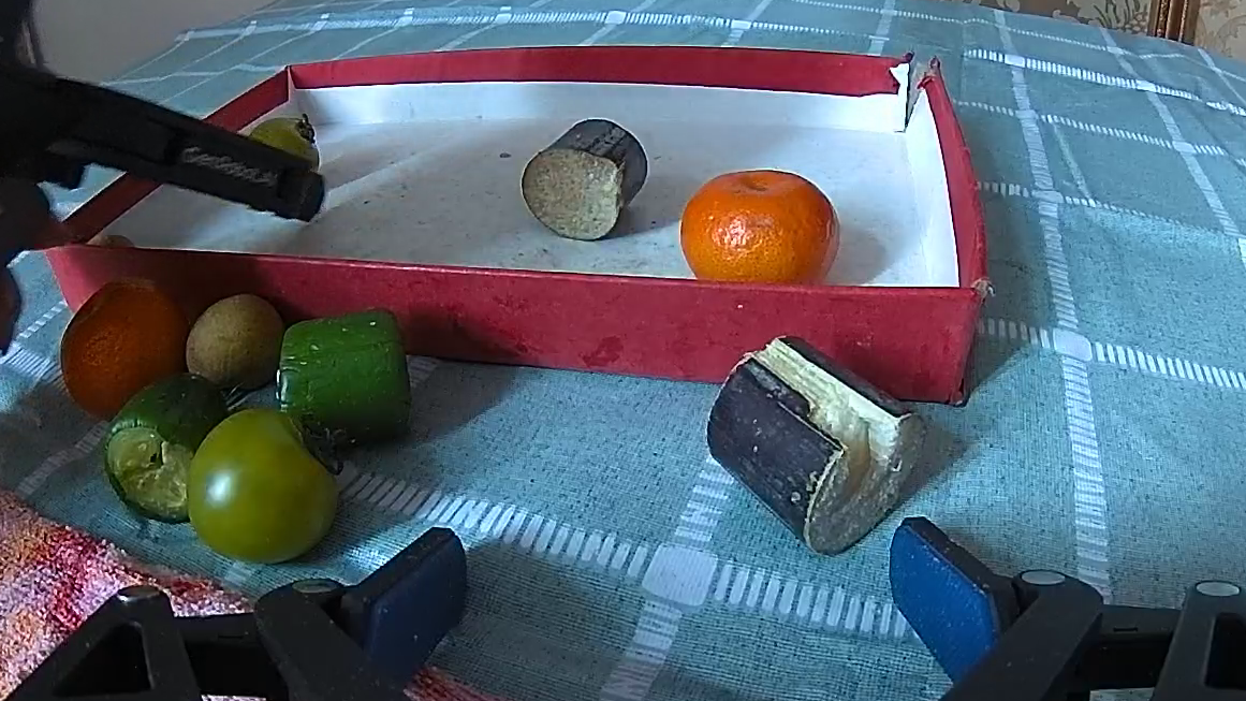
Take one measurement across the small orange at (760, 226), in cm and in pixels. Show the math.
True size ≈ 4.5 cm
Endpoints: (680, 226), (838, 226)
Size in pixels = 838 - 680 = 158 px
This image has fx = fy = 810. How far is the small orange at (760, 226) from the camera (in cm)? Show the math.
Depth = focal length × true size / size in pixels = 810 × 4.5 / 158 = 23.1 cm
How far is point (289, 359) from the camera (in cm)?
17.6
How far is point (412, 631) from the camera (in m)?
0.110
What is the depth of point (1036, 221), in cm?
28.2
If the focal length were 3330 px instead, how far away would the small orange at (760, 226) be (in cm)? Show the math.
Depth = focal length × true size / size in pixels = 3330 × 4.5 / 158 = 94.8 cm
